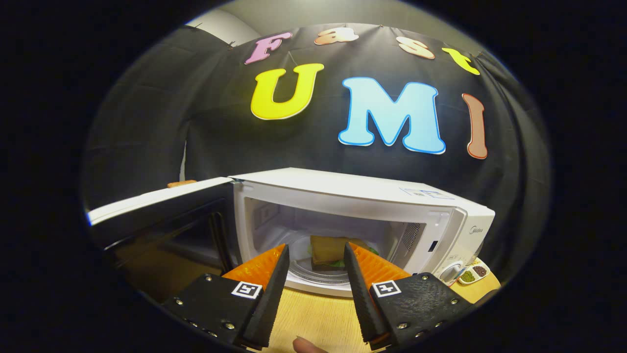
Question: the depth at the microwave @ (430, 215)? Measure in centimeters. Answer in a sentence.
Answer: It's 15.7 cm away.

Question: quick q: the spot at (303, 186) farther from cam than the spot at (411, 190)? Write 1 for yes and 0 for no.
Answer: 0

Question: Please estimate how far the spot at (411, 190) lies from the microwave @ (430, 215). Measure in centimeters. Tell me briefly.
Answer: About 9.4 cm.

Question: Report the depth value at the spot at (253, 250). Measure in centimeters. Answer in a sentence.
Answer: The spot at (253, 250) sits about 26.3 cm away.

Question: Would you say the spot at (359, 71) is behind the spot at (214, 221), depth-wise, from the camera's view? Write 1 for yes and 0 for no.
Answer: 1

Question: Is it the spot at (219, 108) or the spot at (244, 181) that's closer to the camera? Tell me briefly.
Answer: The spot at (244, 181), it seems.

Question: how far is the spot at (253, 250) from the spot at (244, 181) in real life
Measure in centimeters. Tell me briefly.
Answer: ~15.7 cm

